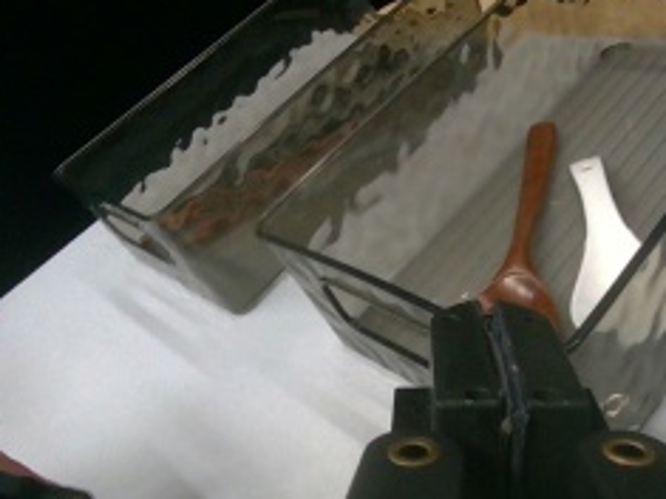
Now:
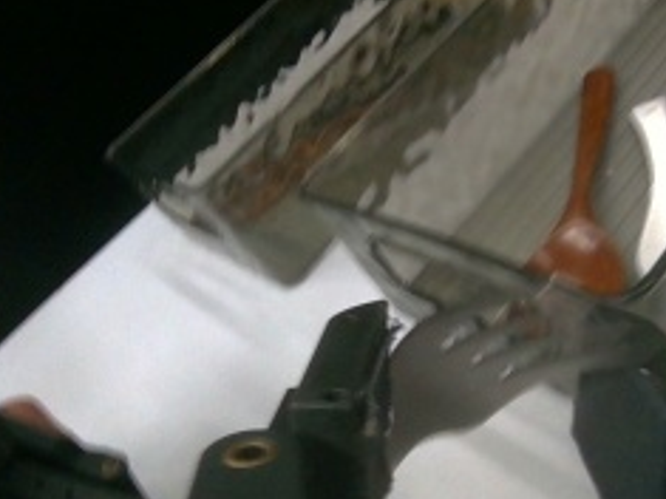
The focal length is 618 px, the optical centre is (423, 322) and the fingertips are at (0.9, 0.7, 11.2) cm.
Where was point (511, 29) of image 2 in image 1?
[463, 81]
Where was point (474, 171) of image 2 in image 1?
[424, 213]
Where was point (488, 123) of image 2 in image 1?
[439, 168]
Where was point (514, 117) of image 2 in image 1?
[463, 164]
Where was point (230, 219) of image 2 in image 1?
[182, 244]
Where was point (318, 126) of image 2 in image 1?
[274, 157]
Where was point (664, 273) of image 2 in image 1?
[594, 327]
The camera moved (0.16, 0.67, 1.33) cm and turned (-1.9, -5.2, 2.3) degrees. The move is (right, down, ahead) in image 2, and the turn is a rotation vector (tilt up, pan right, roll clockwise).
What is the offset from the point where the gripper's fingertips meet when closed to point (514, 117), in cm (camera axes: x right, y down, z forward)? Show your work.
Same point in image 1: (463, 164)
Lens distortion: small
Without the rotation = (463, 164) rotated by (1.9, 5.2, -2.3) degrees = (513, 138)
Parallax in y = 138 − 117 = 21 px
Pixels from centre = 138 − 322 = -184 px
Depth = (focal length × move down − pixels from centre × move ahead) ÷ parallax = (618 × 0.67 − (-184) × 1.33) ÷ 21 = (414.06 − (-244.72)) ÷ 21 = 658.78 ÷ 21 = 31.4 cm
Right of the camera = (x − centre x) × depth ÷ focal length = (514 − 423) × 31.4 ÷ 618 = 4.6 cm
Down from the camera = (y − centre y) × depth ÷ focal length = (117 − 322) × 31.4 ÷ 618 = -10.4 cm
From the fingertips = (right, down, depth) − fingertips = (4.6, -10.4, 31.4) − (0.9, 0.7, 11.2) = (3.7, -11.1, 20.2) cm
Would closing now pinch that exact spot? no
